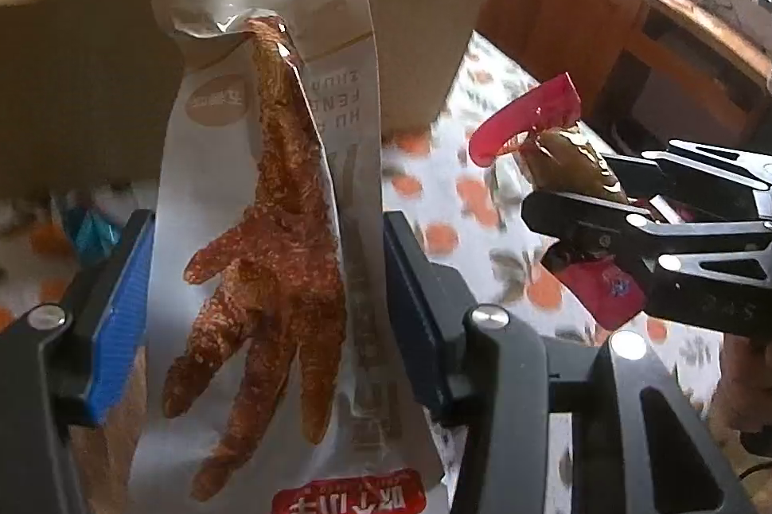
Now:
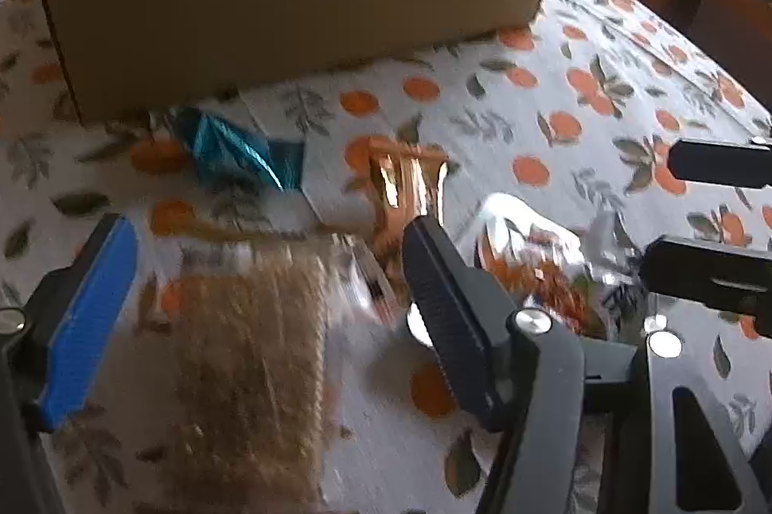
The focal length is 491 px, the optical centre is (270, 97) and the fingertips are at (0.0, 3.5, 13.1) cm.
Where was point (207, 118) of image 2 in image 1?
[91, 212]
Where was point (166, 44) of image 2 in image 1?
[64, 141]
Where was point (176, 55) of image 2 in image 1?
[73, 151]
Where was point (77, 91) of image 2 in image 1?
out of view
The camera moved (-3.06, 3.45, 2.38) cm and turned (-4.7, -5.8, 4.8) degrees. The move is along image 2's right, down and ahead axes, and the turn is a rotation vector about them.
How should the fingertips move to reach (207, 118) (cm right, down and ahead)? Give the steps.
Same point in image 1: (91, 212)
Lens distortion: too large to triangulate
Estimated depth ≈ 19.7 cm
Right of the camera = (x - centre x) * depth / focal length = (207 - 270) * 19.7 / 491 = -2.5 cm
Down from the camera = (y - centre y) * depth / focal length = (118 - 97) * 19.7 / 491 = 0.8 cm
From the fingertips = (right, down, depth) - fingertips = (-2.5, 0.8, 19.7) - (0.0, 3.5, 13.1) = (-2.5, -2.7, 6.6) cm
Between the fingers? no
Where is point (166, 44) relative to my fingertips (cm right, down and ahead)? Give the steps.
Same point in image 1: (64, 141)
Lens distortion: too large to triangulate
Estimated depth ≈ 21.4 cm
Right of the camera = (x - centre x) * depth / focal length = (166 - 270) * 21.4 / 491 = -4.5 cm
Down from the camera = (y - centre y) * depth / focal length = (44 - 97) * 21.4 / 491 = -2.3 cm
From the fingertips = (right, down, depth) - fingertips = (-4.5, -2.3, 21.4) - (0.0, 3.5, 13.1) = (-4.5, -5.8, 8.3) cm
Between the fingers? no
